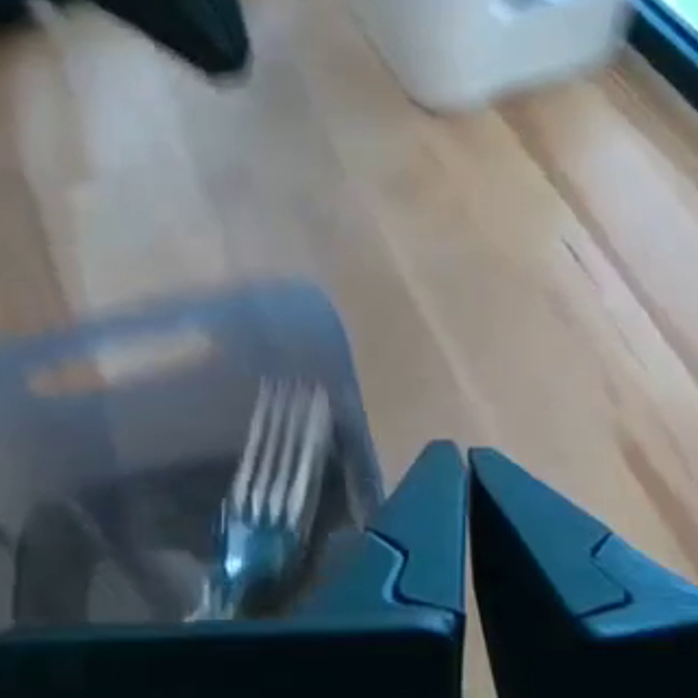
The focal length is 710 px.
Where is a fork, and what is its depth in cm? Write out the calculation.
Pixel: (275, 490)
Opposite edges: (230, 495), (314, 518)
Span in the image = √((314 - 230)² + (518 - 495)²) = 87 px
Actual span ≈ 3.2 cm
Depth = focal length · actual span / span in the image = 710 · 3.2 / 87 = 26.1 cm
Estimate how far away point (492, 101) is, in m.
0.38
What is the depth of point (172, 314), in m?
0.31
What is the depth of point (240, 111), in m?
0.38
